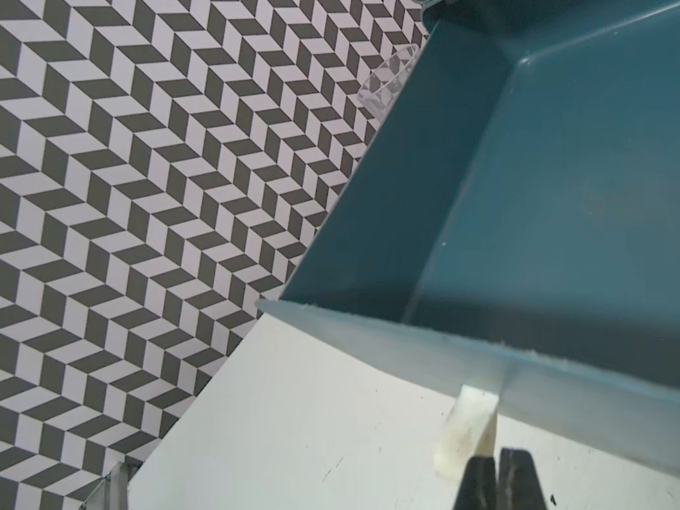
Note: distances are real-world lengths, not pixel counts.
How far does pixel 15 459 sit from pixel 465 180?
0.521 m

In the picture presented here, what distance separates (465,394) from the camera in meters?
0.117

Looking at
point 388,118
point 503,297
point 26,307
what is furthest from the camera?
point 26,307

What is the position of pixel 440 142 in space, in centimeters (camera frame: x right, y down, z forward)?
(5.1, -5.3, 21.1)

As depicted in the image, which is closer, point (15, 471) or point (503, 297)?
point (503, 297)

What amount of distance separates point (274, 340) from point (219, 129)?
0.799ft

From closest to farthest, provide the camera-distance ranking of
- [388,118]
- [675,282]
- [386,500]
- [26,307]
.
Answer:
[675,282], [388,118], [386,500], [26,307]

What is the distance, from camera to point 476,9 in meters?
0.207

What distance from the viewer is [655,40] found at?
0.510ft

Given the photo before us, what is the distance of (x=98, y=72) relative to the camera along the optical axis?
0.479m

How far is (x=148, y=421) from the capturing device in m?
0.561

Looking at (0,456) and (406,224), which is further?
(0,456)

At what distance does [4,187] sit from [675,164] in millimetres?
535

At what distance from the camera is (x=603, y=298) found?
13.6 cm

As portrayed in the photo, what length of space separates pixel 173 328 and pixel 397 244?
0.407m

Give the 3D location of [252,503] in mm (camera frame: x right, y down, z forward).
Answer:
(-53, 154, 330)

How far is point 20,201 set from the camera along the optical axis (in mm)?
479

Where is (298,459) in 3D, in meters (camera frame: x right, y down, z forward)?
(-0.022, 0.124, 0.311)

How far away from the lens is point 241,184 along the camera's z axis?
552 millimetres

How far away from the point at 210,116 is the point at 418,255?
38.9 cm

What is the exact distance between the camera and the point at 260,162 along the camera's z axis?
0.557 m

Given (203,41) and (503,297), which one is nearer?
(503,297)

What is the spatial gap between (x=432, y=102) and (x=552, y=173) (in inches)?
2.73
